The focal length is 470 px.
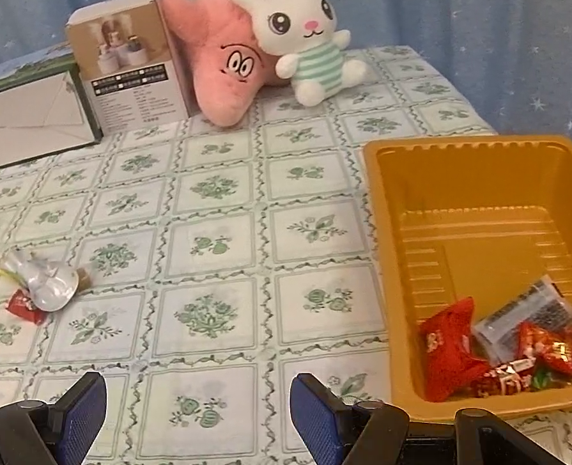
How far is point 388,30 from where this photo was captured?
31.68 inches

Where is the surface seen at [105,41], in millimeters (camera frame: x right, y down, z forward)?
(-239, -270, 595)

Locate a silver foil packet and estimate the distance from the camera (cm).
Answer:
(43,277), 42.4 cm

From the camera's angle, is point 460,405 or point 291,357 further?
point 291,357

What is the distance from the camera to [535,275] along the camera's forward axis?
15.04 inches

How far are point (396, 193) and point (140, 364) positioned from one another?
27.7 centimetres

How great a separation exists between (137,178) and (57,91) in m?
0.20

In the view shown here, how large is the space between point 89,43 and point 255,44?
0.759 ft

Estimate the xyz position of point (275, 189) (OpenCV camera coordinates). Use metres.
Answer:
(-0.011, -0.045, 0.509)

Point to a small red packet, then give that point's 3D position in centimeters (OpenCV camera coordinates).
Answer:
[27,307], at (-24.3, 7.0, 40.3)

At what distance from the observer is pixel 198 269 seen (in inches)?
17.18

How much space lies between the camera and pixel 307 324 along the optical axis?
0.38 metres

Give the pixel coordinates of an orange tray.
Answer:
(404,217)

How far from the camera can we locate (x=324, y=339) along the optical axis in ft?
1.19

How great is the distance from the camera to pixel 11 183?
0.62 metres

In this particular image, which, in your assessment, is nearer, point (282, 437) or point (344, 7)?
point (282, 437)

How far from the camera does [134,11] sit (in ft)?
1.89

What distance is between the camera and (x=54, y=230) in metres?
0.51

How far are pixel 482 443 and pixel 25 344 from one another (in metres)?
0.42

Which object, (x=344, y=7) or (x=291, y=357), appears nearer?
(x=291, y=357)
